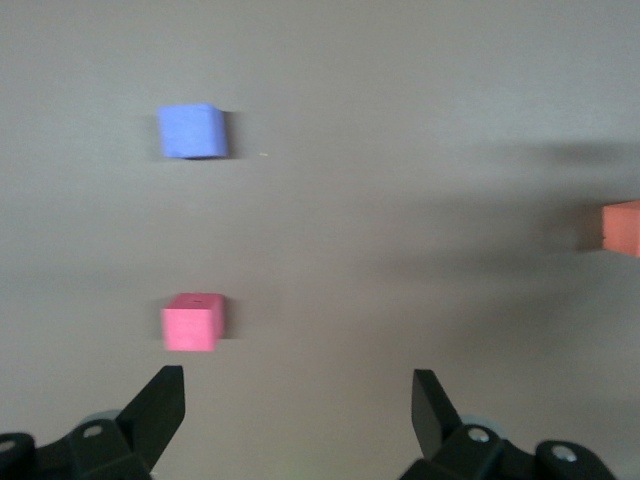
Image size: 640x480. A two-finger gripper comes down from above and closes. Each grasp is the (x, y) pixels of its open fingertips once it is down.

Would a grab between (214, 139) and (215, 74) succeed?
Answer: No

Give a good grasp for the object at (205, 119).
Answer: [[177, 162], [215, 101]]

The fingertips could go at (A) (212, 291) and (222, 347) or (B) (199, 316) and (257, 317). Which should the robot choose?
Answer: A

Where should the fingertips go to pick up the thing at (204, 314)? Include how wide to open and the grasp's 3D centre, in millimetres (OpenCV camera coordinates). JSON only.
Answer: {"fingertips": [[168, 300], [219, 342]], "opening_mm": 90, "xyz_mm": [-178, 107, 533]}

